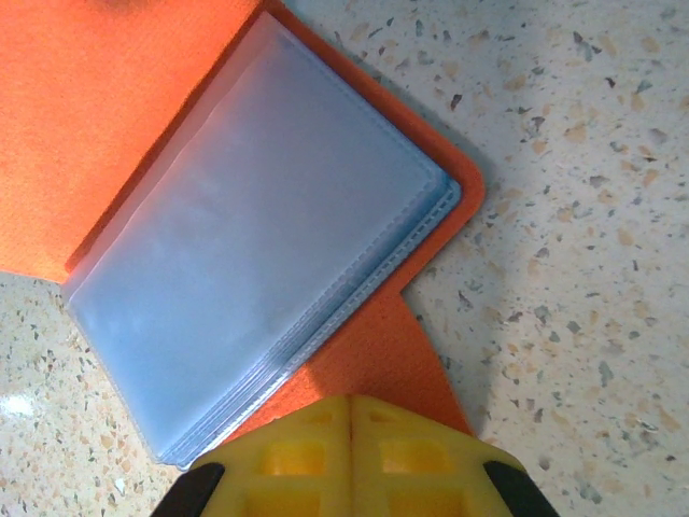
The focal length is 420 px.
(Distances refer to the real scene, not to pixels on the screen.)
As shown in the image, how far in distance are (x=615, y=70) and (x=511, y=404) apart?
2.68 inches

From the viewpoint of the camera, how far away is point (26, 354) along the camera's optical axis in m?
0.15

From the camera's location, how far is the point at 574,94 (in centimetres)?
8.3

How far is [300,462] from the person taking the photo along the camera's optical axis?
73 mm

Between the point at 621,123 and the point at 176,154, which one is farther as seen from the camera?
the point at 176,154

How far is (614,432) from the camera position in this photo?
77mm

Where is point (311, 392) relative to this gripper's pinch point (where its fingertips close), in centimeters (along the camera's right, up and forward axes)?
(-0.9, 0.5, 0.3)

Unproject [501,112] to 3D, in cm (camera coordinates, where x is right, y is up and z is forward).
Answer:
(3.3, 3.2, 8.8)

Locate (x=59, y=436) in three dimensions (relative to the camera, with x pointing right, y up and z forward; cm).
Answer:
(-9.5, -5.8, 13.8)

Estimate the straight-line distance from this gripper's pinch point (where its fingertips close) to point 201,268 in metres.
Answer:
0.05

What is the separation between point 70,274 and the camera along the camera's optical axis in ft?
0.40

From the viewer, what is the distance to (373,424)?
0.07m

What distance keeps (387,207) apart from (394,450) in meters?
0.04

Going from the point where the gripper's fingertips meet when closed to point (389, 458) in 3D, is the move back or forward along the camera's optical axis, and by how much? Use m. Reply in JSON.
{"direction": "back", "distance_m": 0.021}

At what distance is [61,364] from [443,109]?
0.14m

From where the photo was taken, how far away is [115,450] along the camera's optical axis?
12.7 centimetres

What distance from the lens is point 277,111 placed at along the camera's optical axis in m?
0.10

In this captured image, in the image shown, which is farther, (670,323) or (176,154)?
(176,154)

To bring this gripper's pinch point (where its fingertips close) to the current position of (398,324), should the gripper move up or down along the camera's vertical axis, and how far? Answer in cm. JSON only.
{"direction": "up", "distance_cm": 2.1}

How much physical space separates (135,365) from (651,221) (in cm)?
11.8

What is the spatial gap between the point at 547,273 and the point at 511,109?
3.5 cm

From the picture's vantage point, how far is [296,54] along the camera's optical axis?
0.10 metres

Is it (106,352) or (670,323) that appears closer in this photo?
(670,323)

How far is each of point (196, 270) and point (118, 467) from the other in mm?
73

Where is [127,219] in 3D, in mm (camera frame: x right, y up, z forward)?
(-59, 12, 113)
